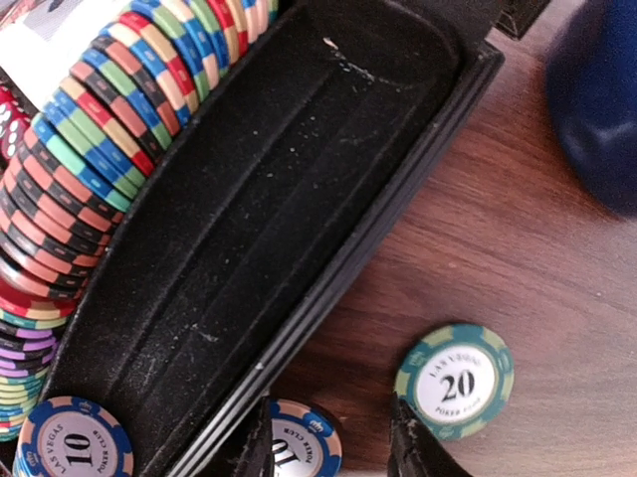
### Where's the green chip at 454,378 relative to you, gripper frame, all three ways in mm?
38 to the right, 11 up, 4 forward

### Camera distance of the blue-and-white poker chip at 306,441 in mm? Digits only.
92

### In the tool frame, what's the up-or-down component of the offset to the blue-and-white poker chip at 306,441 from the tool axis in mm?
9 down

